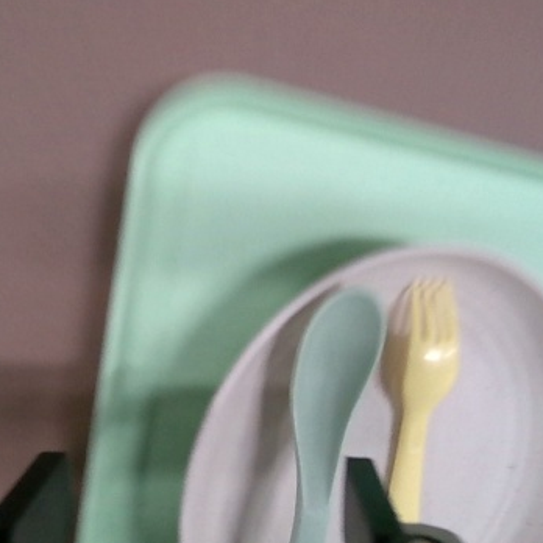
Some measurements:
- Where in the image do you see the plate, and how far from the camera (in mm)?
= (x=518, y=409), 286 mm
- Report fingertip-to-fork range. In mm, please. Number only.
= 118
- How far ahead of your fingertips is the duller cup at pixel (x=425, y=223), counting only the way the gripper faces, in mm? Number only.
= no duller cup in this image
